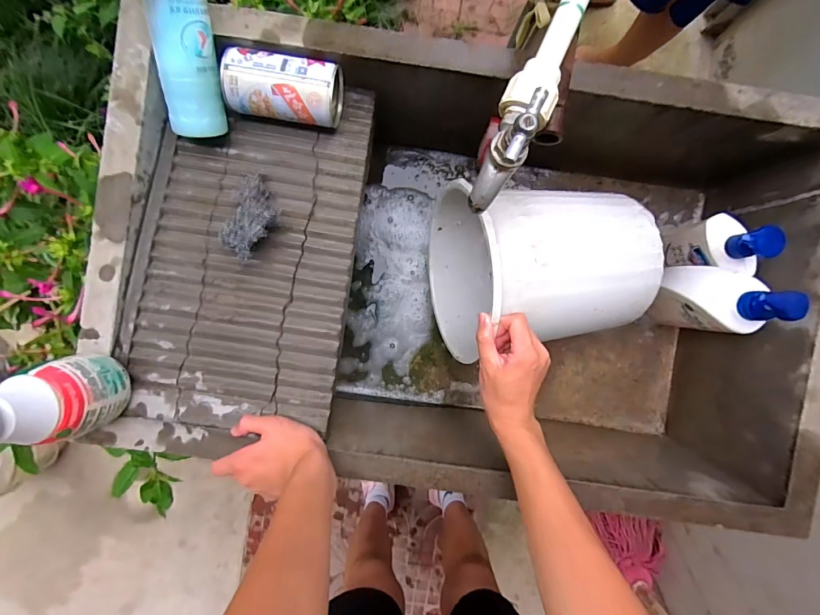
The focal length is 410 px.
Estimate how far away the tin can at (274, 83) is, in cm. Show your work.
Edge pixels: (220, 77), (343, 97)
True size ≈ 14.1 cm
Size in pixels = √((343 - 220)² + (97 - 77)²) = 125 px
Distance = focal length · true size / size in pixels = 410 · 14.1 / 125 = 46.2 cm
